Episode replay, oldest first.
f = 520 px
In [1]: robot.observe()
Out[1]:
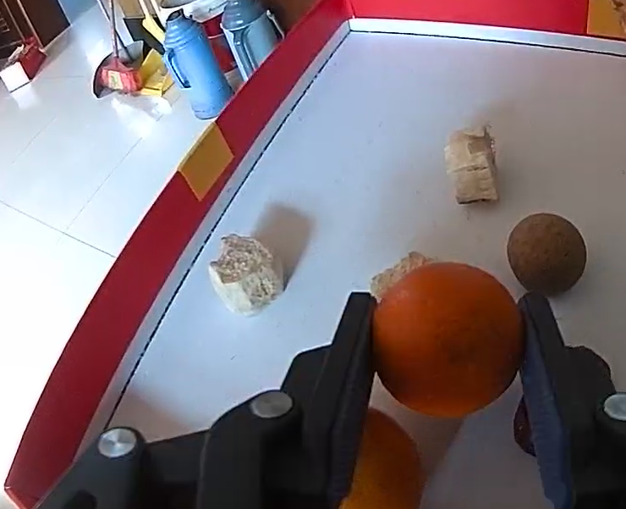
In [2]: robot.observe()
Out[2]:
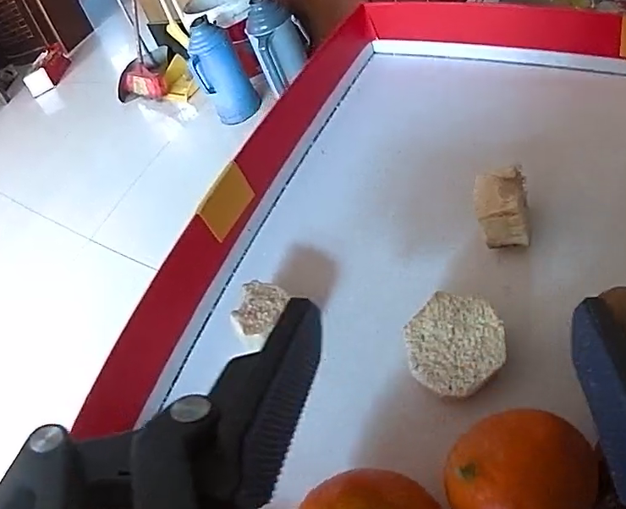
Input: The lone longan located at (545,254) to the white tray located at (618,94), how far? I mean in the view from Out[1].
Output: 10.4 cm
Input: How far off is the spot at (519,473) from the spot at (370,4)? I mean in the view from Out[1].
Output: 21.8 cm
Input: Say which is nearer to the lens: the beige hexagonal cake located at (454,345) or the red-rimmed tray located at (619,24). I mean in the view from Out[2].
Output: the beige hexagonal cake
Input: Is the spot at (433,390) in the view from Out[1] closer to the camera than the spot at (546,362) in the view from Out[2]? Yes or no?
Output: yes
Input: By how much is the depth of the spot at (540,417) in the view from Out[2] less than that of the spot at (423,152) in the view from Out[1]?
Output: 8.7 cm
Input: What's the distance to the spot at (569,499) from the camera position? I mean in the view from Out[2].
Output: 8.7 cm
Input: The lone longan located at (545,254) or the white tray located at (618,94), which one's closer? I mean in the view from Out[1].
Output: the lone longan
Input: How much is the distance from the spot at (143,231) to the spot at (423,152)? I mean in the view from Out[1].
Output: 10.4 cm
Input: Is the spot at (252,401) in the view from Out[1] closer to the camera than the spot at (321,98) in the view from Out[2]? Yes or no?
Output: yes
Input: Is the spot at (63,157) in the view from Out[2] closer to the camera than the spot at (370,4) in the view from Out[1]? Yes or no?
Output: no
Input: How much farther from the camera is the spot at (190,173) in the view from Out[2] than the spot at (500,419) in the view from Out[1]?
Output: 146.9 cm
